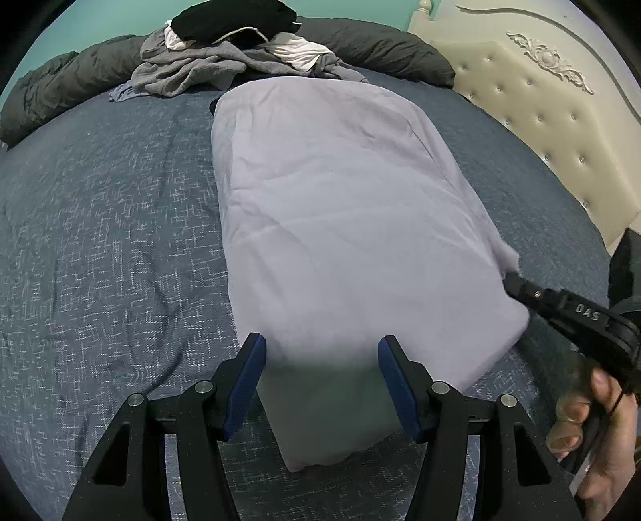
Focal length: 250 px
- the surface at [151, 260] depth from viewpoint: 16.2 cm
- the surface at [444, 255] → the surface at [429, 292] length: 3.1 cm
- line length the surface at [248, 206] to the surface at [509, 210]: 40.1 cm
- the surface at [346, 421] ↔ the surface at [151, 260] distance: 17.7 cm
